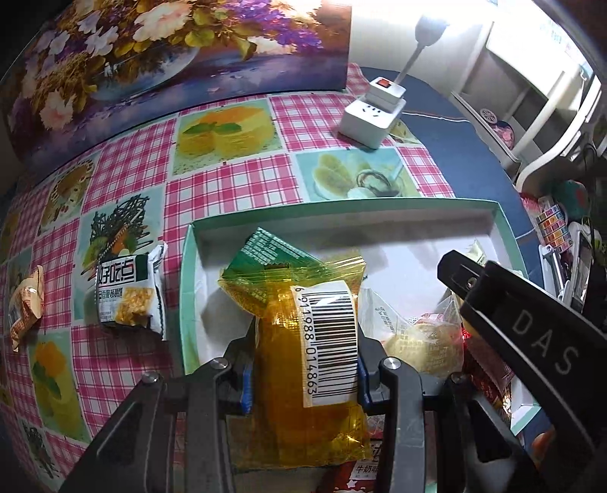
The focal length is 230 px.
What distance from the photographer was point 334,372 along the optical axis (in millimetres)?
77

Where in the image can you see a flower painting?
(151, 49)

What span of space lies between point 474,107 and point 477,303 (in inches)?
24.31

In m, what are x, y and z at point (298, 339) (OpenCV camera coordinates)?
(-0.001, 0.029, 0.081)

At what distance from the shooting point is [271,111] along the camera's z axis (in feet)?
0.766

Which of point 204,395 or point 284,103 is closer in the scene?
point 204,395

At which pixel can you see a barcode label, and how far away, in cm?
(307,363), 7.8 cm

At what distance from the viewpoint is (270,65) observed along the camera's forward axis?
0.217m

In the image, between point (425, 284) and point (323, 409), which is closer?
point (323, 409)

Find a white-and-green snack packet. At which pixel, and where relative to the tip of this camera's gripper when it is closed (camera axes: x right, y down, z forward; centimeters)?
(126, 296), offset (-11.8, -1.1, -0.8)

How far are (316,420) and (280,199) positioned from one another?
6.34 inches

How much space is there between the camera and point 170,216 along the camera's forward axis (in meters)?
0.175

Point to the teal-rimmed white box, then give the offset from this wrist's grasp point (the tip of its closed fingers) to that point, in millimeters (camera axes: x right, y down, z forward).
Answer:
(342,209), offset (28, -71, 28)

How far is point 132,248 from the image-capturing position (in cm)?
16.2

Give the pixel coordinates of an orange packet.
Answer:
(24, 307)

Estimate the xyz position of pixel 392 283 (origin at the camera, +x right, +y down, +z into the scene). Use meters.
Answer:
(0.067, 0.017, 0.164)

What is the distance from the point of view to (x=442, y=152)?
23.5 centimetres

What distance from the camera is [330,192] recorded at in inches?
7.60

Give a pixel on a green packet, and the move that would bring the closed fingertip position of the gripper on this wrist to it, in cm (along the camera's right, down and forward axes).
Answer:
[272,250], offset (-1.7, -4.0, 0.8)

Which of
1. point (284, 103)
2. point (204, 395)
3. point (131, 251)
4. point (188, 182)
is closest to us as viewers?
point (204, 395)

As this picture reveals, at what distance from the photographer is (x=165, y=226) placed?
0.171 meters

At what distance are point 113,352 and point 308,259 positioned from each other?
0.171 meters

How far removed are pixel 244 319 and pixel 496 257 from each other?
0.250 m
